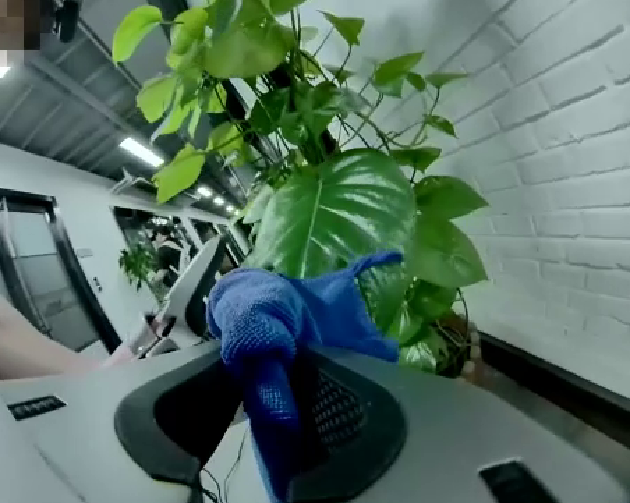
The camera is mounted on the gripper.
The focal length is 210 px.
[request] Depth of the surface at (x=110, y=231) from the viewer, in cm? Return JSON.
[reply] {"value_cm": 222.0}
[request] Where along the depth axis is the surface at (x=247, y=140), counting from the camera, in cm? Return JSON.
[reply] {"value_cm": 51.1}
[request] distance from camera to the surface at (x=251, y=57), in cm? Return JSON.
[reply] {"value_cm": 17.3}
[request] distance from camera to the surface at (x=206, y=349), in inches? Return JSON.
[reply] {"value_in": 3.2}
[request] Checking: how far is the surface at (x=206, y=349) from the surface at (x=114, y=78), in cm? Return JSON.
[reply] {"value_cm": 314.5}
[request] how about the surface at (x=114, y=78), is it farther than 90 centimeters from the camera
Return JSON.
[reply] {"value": true}
